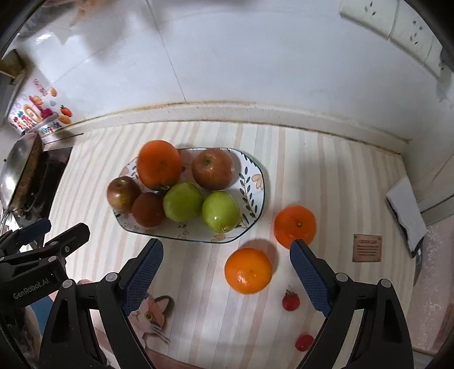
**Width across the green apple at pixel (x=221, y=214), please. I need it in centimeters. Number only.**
4.9

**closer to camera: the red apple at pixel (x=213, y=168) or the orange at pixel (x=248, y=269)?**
orange

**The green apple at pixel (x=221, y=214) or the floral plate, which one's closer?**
green apple

